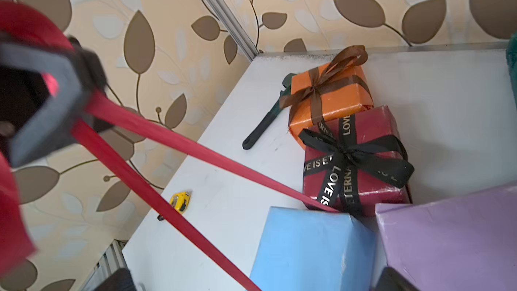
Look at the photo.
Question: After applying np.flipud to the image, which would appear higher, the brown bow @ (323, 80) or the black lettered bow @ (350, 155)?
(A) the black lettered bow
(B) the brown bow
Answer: A

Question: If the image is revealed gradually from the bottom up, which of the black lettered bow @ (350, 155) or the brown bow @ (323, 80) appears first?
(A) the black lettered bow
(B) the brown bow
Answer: A

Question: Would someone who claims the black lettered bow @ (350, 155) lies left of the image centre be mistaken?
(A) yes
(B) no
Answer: A

